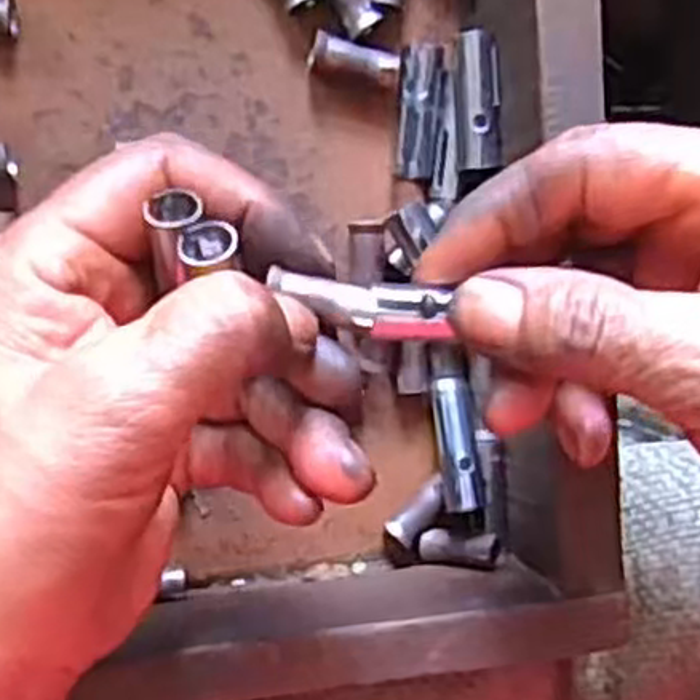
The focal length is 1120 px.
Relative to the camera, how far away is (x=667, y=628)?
0.325 metres

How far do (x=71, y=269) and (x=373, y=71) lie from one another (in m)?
0.126

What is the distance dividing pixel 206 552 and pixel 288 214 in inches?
5.23

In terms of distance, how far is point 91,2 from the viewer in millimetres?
319

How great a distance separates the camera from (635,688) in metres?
0.326

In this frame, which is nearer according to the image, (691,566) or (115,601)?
(115,601)

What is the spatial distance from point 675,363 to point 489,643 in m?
0.106

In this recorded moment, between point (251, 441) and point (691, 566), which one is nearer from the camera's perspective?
point (251, 441)

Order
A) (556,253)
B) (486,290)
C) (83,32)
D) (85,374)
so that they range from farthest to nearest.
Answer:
(83,32) → (556,253) → (486,290) → (85,374)

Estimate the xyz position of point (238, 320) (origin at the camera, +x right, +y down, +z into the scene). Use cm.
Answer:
(-2.1, -0.5, 21.3)

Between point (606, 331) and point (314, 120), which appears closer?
point (606, 331)

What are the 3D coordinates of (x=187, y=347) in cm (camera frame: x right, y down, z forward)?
(-3.0, 0.0, 21.1)

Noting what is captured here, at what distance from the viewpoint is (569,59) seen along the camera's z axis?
0.931 ft

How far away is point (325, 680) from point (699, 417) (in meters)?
0.124

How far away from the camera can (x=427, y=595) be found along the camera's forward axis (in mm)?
315

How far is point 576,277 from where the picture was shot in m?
0.233

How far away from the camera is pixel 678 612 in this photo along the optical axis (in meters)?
0.326

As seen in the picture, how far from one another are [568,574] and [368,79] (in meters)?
0.149

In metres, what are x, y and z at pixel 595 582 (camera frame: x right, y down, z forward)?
(0.066, 0.063, 0.298)

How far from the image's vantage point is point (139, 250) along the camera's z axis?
0.240m

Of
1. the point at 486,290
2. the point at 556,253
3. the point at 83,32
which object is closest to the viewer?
the point at 486,290

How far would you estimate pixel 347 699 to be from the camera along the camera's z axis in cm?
33.7

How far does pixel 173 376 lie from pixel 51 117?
139 mm
